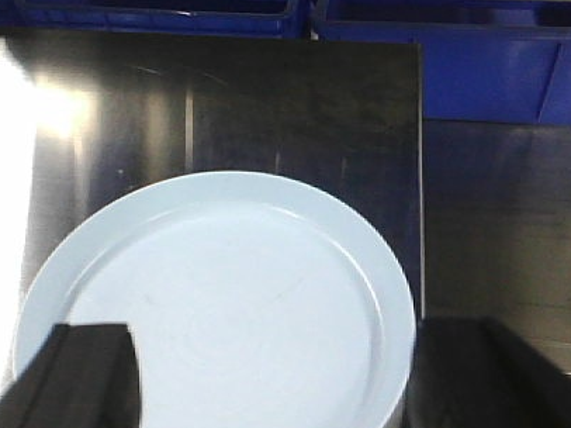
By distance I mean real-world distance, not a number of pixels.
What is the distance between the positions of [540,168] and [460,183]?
4.58 inches

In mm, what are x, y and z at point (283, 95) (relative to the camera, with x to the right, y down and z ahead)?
(-1, -81, 470)

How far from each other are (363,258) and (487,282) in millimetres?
565

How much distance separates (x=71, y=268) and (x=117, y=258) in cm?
2.5

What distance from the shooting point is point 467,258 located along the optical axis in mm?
908

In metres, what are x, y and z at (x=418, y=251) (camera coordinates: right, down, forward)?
(0.070, 0.020, 0.375)

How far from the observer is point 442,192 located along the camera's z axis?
3.247 ft

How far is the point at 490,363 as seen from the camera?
0.099m

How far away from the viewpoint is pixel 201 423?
308 millimetres

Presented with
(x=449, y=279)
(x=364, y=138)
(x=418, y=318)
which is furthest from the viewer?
(x=449, y=279)

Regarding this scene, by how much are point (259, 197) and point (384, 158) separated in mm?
87

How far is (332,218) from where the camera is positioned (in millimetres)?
372

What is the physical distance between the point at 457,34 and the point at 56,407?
95.2cm

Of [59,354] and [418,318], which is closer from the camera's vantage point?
[59,354]

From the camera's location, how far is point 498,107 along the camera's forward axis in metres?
1.031

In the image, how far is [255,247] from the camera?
374mm

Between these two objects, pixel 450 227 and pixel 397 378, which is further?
pixel 450 227

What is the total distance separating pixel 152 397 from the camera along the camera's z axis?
0.318 m

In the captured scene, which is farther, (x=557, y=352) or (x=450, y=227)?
(x=450, y=227)

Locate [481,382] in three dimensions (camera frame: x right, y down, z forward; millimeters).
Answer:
(26, 22, 96)

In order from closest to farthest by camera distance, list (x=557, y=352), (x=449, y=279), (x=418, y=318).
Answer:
(x=418, y=318) < (x=557, y=352) < (x=449, y=279)

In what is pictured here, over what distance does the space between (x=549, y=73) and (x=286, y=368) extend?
788 mm

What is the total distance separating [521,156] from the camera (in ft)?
3.361
